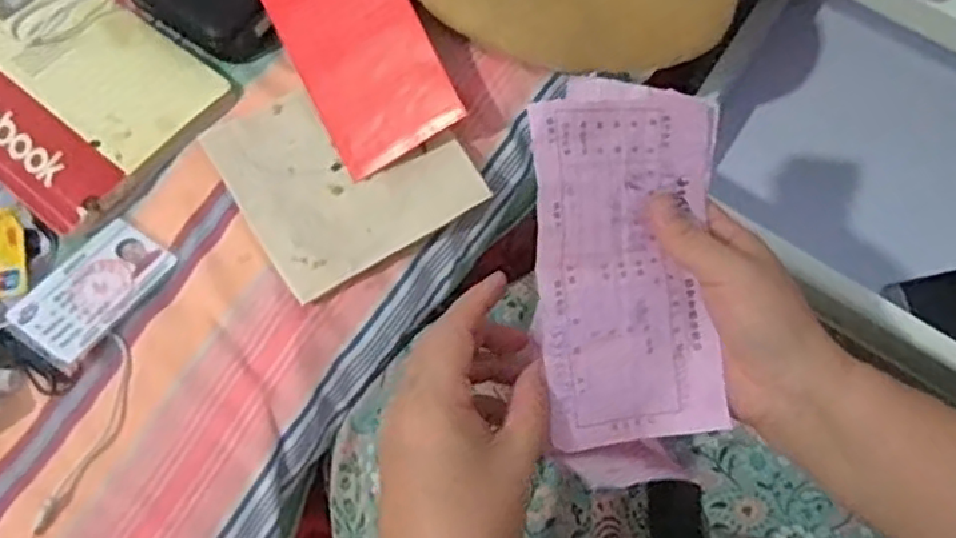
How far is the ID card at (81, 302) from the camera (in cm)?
46.9
